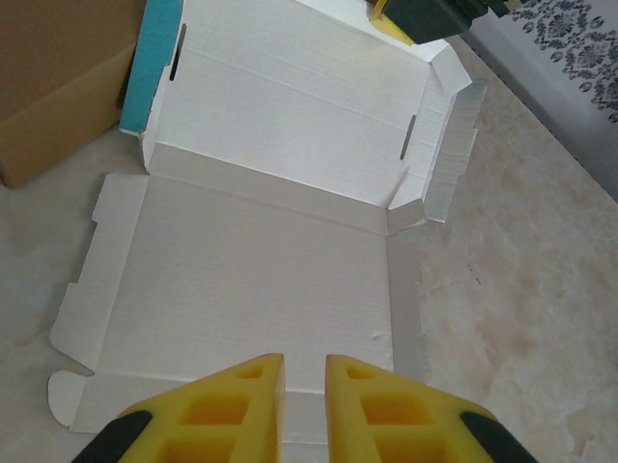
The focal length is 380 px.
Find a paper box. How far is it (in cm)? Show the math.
Position in the image: (303, 137)
Endpoints: (101, 192), (416, 255)
Size in pixels = √((416 - 101)² + (255 - 192)²) = 321 px
True size ≈ 24.4 cm
Depth = focal length × true size / size in pixels = 380 × 24.4 / 321 = 28.9 cm
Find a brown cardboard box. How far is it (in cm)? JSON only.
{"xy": [68, 48], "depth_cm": 21.4}
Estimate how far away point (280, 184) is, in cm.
29.9
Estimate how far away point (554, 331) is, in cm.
35.6
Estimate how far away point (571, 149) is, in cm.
58.3
